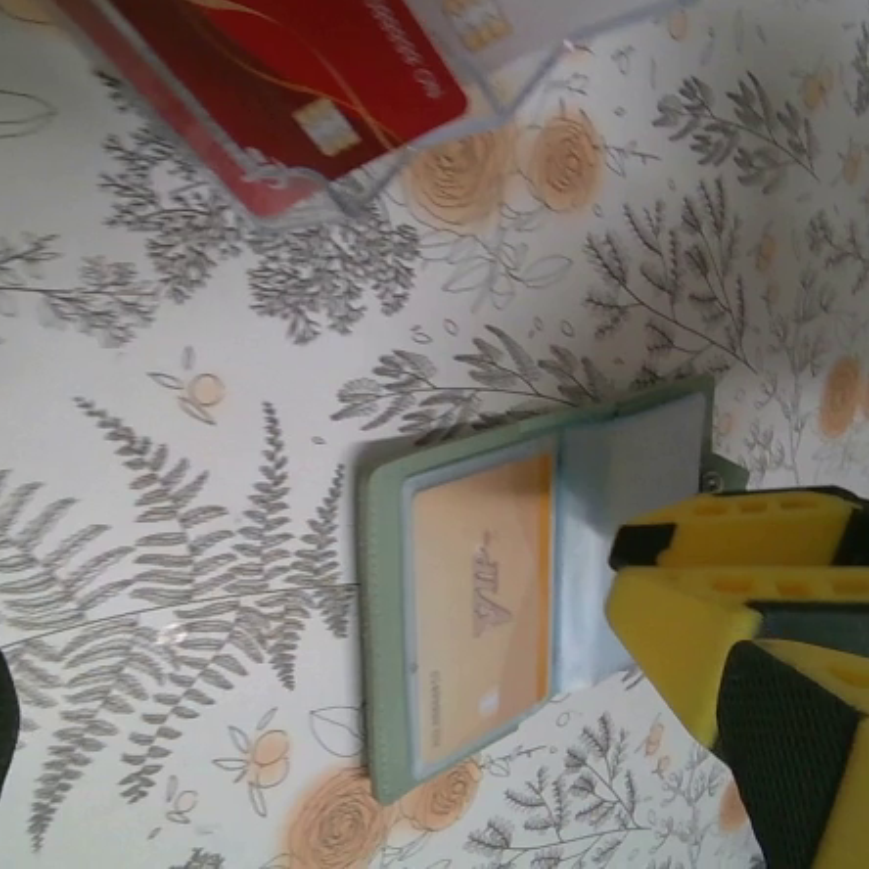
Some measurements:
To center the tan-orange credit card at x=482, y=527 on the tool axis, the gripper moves 4 centimeters right and 6 centimeters down.
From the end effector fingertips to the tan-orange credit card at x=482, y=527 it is 13 centimeters.
